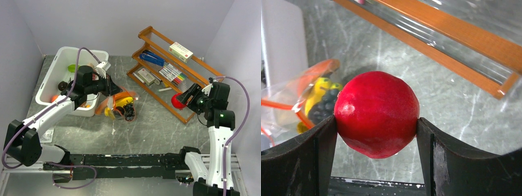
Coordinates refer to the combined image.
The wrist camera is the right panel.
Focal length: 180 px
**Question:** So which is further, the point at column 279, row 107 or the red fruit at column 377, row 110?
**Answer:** The point at column 279, row 107 is deeper.

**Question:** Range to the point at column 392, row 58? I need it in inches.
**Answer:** 16.3in from the camera.

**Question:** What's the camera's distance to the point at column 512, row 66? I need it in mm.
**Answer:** The point at column 512, row 66 sits about 168mm away.

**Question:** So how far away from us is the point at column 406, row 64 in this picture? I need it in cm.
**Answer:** I'd estimate 39.8cm.

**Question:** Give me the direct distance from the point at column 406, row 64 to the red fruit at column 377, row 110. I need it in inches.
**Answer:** 11.4in

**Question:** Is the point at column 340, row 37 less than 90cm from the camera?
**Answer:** Yes

